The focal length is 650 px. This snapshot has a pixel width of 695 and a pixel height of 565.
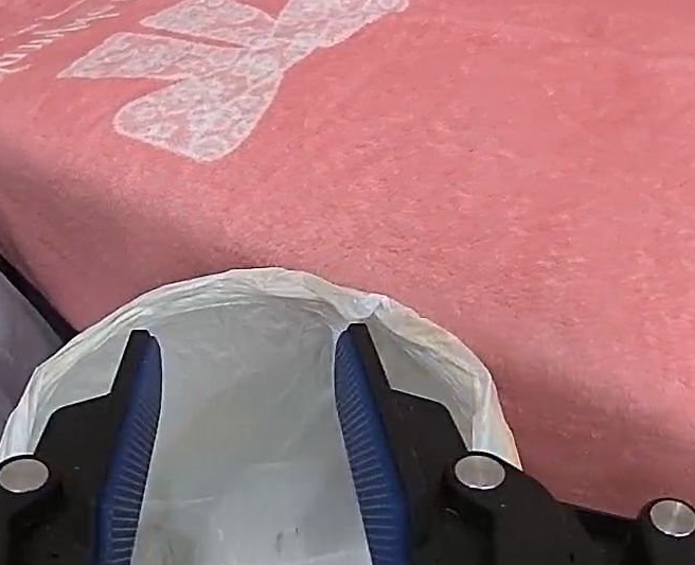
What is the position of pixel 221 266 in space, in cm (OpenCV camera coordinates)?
(-7.3, -0.9, 38.1)

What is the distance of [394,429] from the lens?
0.096m

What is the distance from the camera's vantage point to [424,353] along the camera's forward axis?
315 mm

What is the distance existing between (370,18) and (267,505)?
1.270 ft

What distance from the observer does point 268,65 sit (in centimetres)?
47.6

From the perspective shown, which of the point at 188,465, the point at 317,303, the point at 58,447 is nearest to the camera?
the point at 58,447

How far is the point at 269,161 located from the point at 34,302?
37.4 centimetres

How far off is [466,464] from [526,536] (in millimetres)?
15

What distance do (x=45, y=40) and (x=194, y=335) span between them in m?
0.382

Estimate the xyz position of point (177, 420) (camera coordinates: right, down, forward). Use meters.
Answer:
(-0.104, 0.089, 0.399)

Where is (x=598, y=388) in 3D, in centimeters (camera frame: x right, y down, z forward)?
(11.5, 5.0, 28.2)

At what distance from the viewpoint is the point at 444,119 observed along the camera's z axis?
41.2 cm

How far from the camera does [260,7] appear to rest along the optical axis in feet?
1.807

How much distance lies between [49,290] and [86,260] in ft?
0.423

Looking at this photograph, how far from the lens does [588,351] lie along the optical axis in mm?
288

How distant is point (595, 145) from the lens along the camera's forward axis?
380 millimetres

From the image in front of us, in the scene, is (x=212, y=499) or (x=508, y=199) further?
(x=212, y=499)

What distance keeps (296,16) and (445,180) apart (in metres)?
0.254

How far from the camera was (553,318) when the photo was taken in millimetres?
301

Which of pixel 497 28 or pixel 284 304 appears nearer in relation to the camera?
pixel 284 304

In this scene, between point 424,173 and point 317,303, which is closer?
point 317,303

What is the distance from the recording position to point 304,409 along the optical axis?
0.414m

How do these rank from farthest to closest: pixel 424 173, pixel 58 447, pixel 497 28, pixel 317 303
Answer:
1. pixel 497 28
2. pixel 424 173
3. pixel 317 303
4. pixel 58 447
